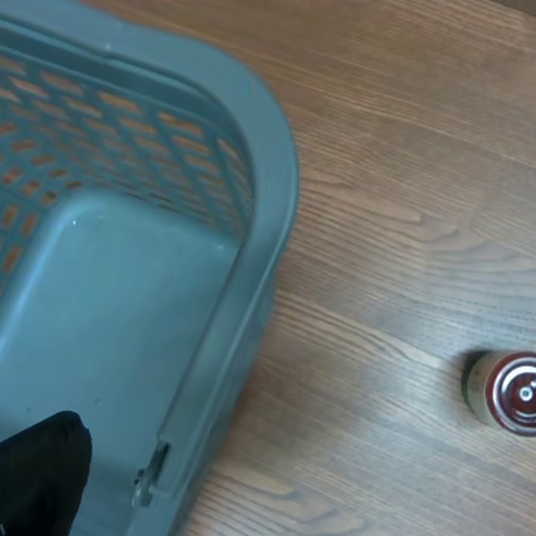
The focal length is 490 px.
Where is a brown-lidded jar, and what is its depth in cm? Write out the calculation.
Location: (514, 381)
Opposite edges: (516, 352), (516, 432)
Apparent size = 432 - 352 = 80 px
Physical size ~ 6.0 cm
Depth = focal length * physical size / apparent size = 490 * 6.0 / 80 = 36.8 cm
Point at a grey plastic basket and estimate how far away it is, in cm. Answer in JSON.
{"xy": [81, 166], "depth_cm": 40.0}
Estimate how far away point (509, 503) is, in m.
0.430
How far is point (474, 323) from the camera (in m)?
0.459
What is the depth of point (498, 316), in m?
0.460
